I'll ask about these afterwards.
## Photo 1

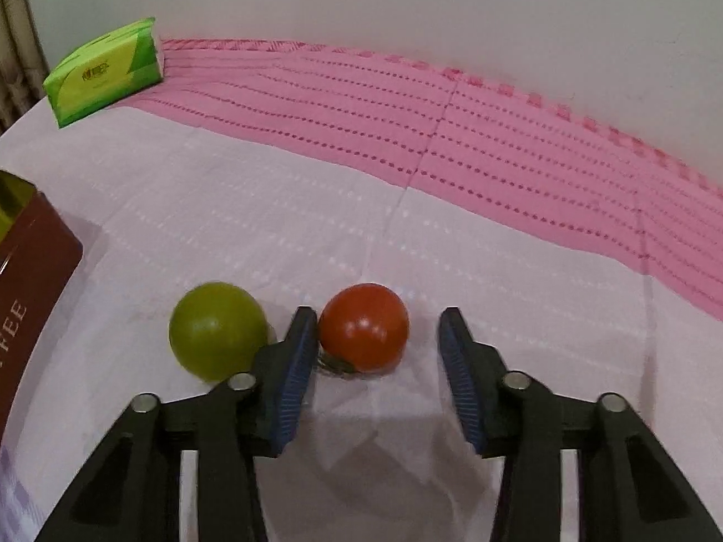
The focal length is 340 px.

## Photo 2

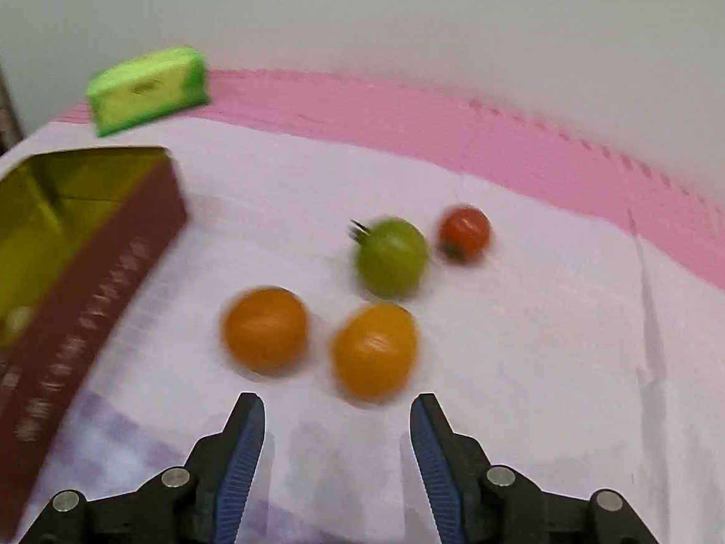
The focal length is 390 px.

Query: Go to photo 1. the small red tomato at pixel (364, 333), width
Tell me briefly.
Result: Approximately 30mm.
